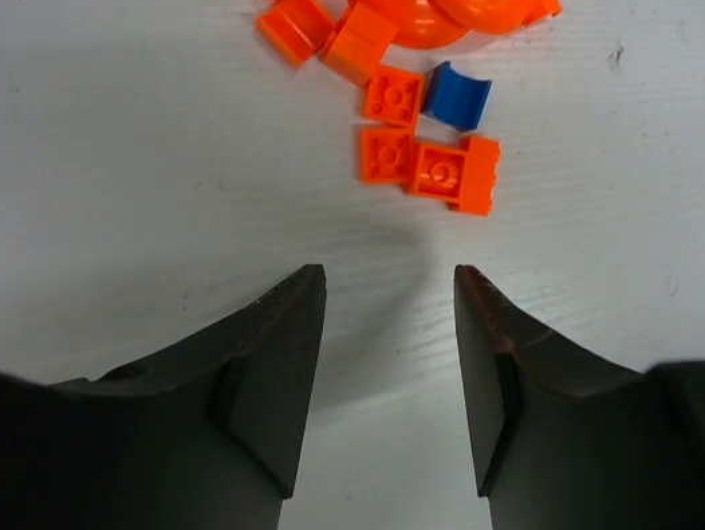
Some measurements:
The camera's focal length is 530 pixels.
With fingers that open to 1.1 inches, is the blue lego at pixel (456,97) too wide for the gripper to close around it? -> no
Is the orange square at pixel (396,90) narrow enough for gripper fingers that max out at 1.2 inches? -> yes
